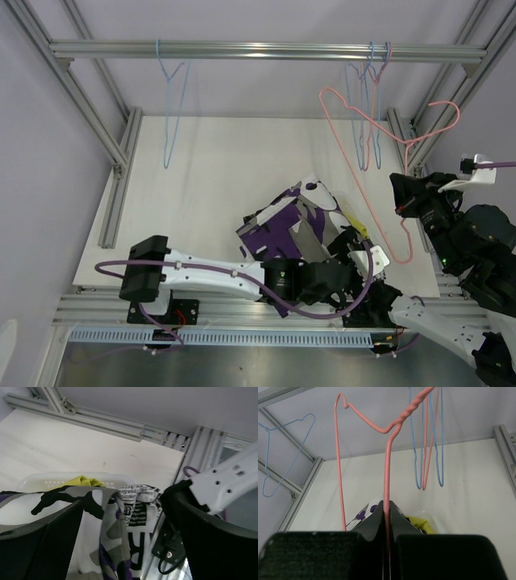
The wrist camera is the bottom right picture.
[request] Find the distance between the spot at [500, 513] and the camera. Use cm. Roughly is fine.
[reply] I'd say 50cm.
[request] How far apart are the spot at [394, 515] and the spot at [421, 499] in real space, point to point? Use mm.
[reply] Approximately 547mm.
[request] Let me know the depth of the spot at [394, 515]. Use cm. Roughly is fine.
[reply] Its depth is about 10cm.
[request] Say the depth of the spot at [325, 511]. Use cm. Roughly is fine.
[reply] About 78cm from the camera.
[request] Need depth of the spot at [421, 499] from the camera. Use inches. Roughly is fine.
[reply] The spot at [421, 499] sits about 25in away.
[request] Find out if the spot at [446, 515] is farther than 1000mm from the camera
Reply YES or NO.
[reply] NO
